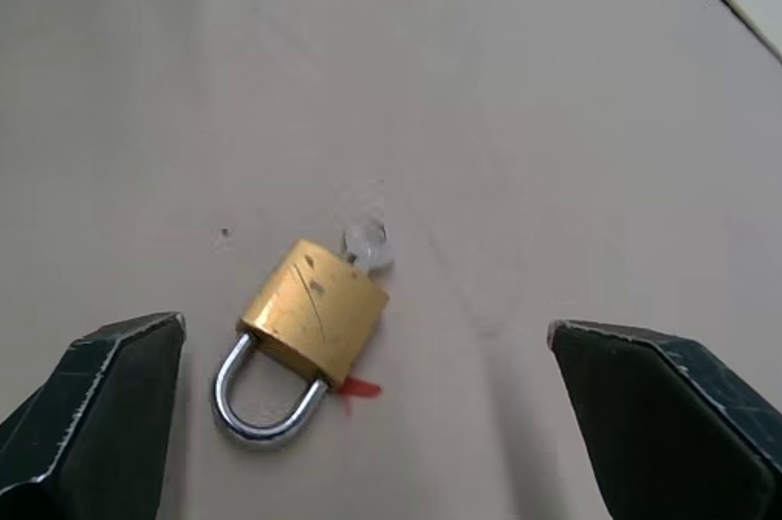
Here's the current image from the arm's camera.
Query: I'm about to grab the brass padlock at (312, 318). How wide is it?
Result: Looks like 0.8 in.
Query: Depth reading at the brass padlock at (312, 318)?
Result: It's roughly 4.4 in from the lens.
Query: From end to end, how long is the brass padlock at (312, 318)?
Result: around 1.6 in
